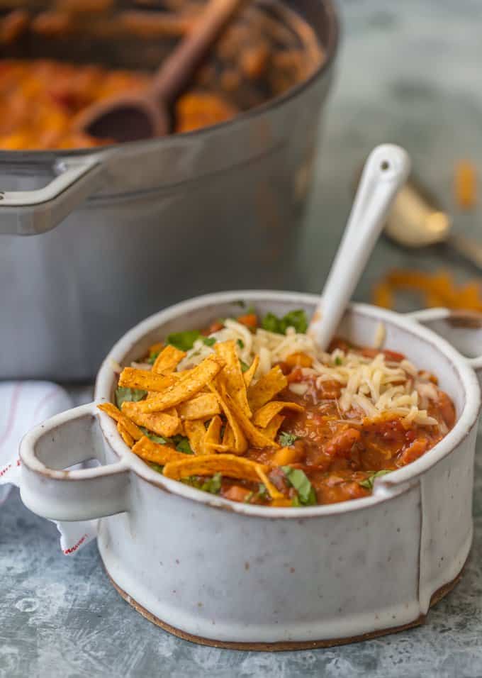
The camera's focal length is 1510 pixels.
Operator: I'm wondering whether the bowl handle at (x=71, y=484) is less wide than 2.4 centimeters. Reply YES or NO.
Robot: NO
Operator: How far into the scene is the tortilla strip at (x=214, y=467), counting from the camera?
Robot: 49.7 centimeters
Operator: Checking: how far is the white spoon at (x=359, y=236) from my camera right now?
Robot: 59.0 centimeters
